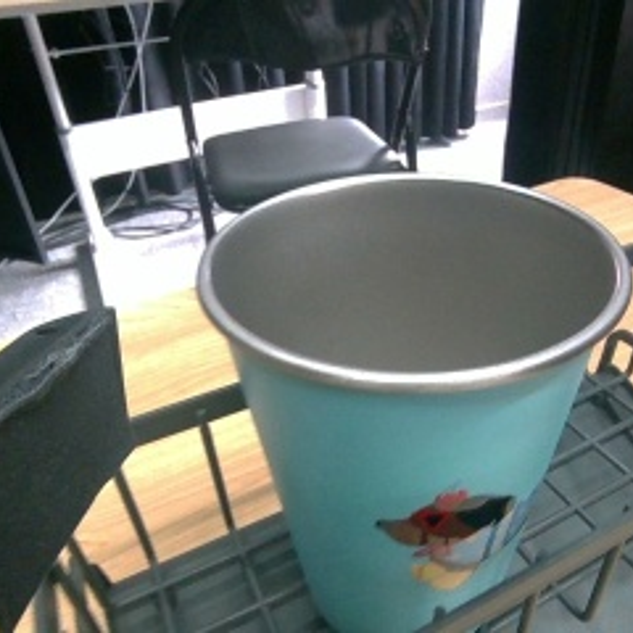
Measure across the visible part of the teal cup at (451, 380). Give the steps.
Physical size ~ 9.8 cm
Edge pixels: (375, 177), (514, 548)
Size in pixels = sqrt((514 - 375)**2 + (548 - 177)**2) = 396 px
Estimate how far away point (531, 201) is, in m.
0.14
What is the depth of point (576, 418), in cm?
24.2
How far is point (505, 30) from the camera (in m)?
2.29
